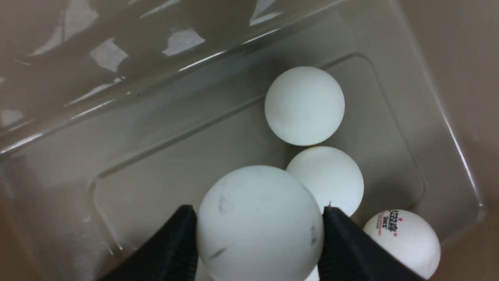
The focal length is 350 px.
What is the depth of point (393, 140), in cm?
22.0
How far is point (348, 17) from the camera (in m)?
0.216
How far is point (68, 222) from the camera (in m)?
0.173
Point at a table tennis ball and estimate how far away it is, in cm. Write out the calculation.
Pixel: (305, 98)
Opposite edges: (264, 106), (344, 106)
Size in the image = 344 - 264 = 80 px
Real size ≈ 3.9 cm
Distance from the camera = focal length × real size / size in the image = 350 × 3.9 / 80 = 17.1 cm
